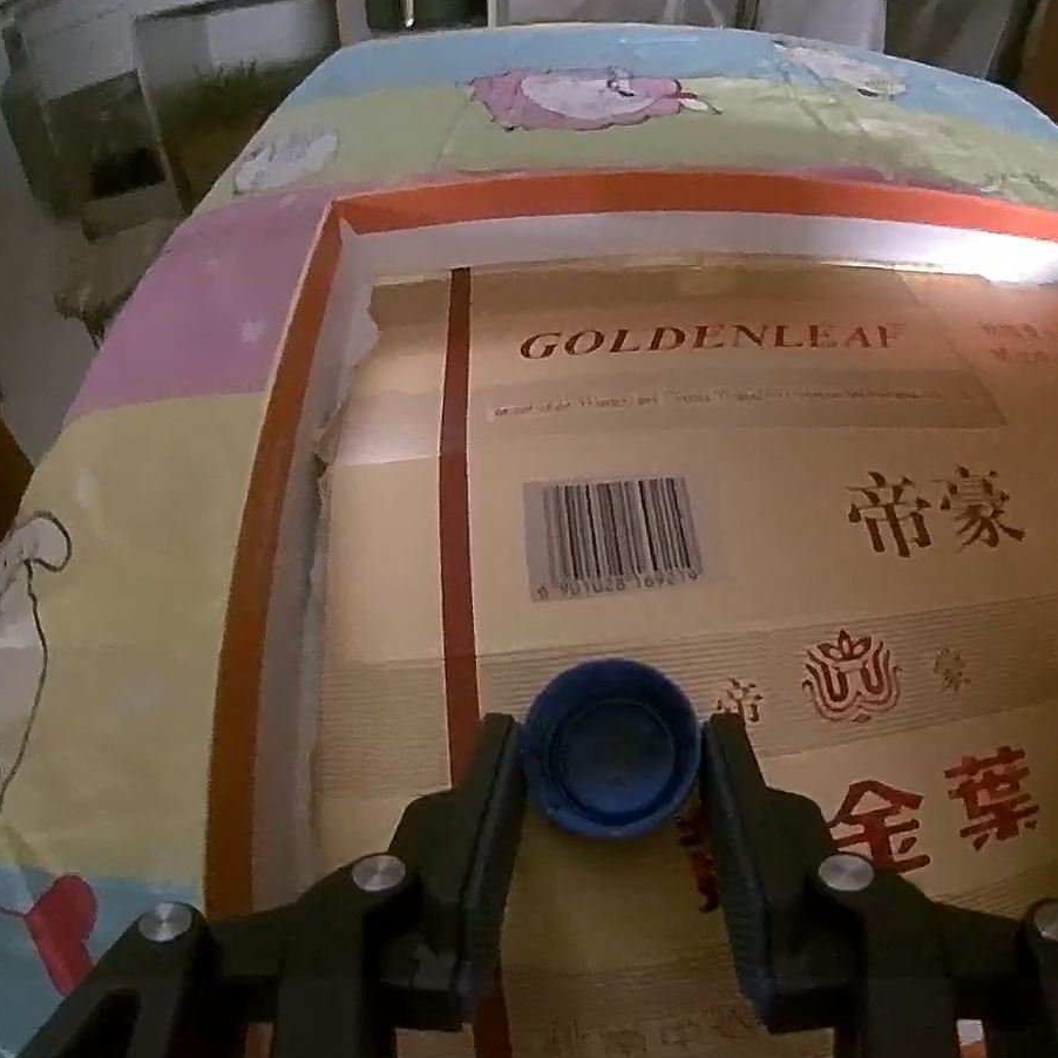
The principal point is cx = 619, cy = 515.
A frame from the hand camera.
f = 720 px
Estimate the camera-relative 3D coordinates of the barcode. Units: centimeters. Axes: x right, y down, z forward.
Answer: (-0.1, -0.3, 15.0)
